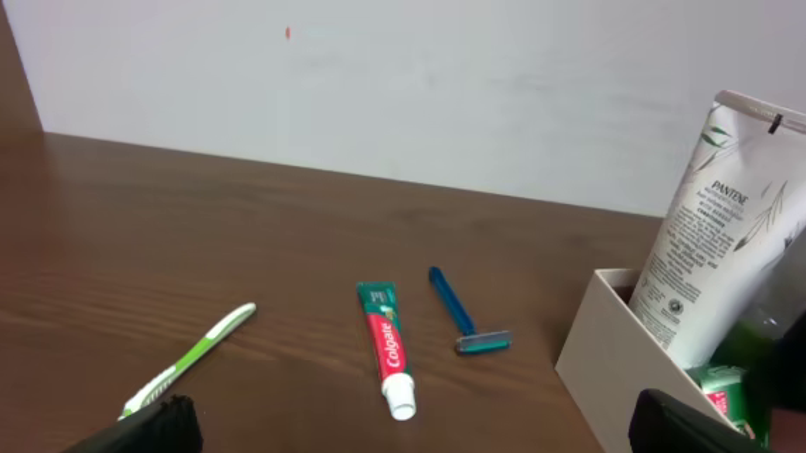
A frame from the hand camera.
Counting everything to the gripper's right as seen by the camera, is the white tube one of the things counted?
yes

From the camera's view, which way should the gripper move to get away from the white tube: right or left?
left

